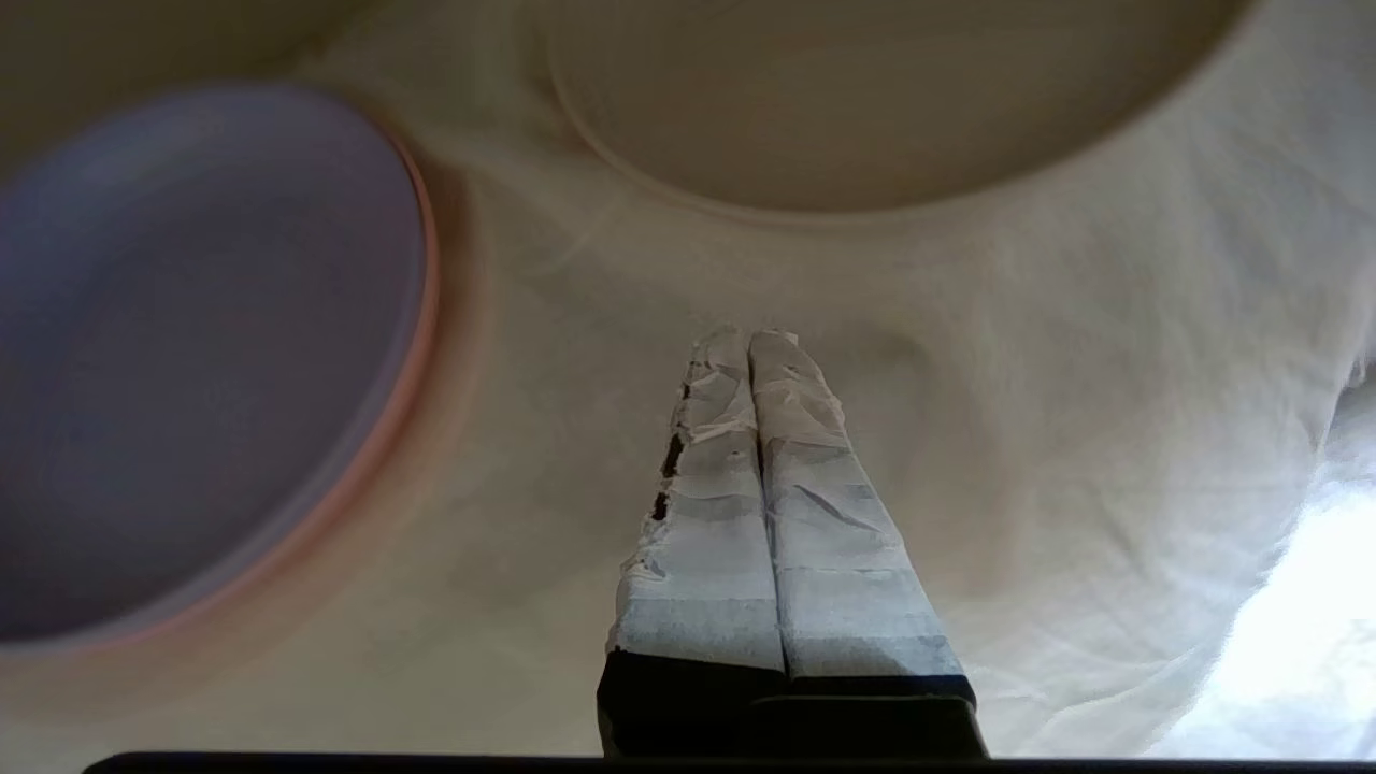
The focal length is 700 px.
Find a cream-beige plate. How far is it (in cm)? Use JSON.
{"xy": [860, 98], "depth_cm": 22.2}
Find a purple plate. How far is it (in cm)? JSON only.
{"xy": [205, 354], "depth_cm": 24.5}
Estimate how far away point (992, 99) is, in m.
0.211
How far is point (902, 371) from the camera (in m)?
0.210
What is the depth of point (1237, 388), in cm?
23.1
